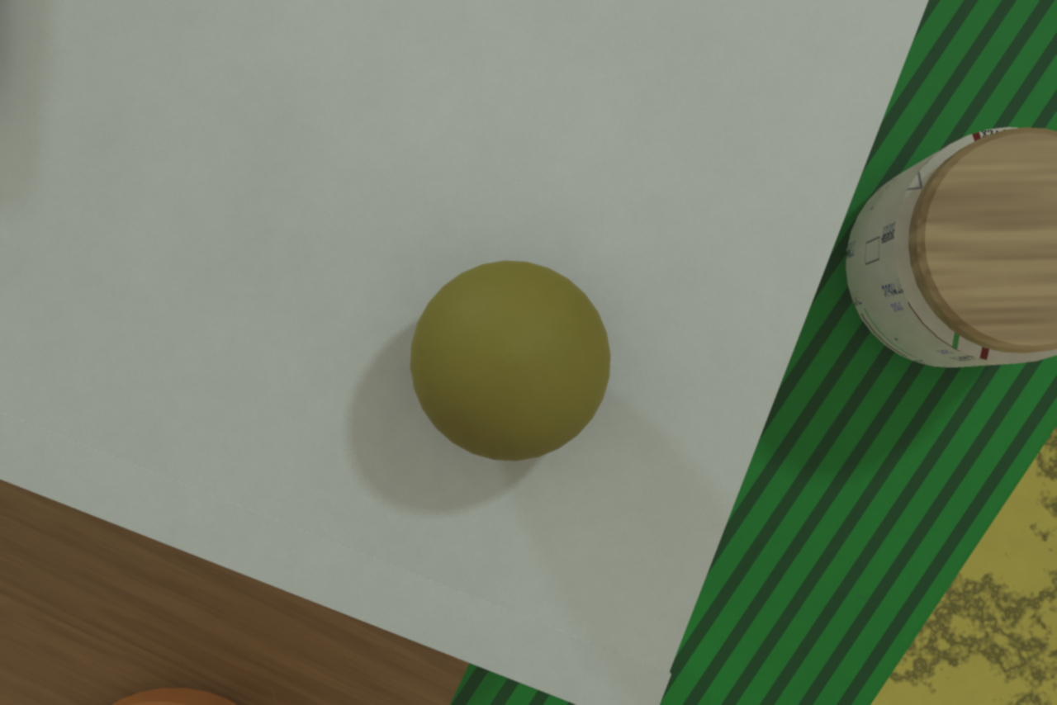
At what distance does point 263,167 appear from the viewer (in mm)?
353

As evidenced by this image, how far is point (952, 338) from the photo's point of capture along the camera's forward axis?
520 mm

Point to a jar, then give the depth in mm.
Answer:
[964, 253], 502 mm

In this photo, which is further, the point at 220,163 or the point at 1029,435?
the point at 1029,435

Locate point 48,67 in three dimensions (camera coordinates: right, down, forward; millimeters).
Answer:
(-102, -60, 354)

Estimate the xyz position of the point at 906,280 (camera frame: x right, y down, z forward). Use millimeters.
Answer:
(118, -23, 521)

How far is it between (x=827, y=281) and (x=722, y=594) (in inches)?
4.72

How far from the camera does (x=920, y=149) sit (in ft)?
2.00

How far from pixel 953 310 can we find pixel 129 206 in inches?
10.23

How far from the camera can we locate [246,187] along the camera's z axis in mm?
353

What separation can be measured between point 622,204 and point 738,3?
0.162 ft

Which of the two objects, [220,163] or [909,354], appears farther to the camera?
[909,354]

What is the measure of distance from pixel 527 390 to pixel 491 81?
0.08 metres

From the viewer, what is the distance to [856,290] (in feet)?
1.93

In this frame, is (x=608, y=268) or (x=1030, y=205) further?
(x=1030, y=205)

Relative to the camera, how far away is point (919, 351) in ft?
1.86

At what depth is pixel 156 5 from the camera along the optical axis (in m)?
0.35

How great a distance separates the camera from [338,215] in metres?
0.35
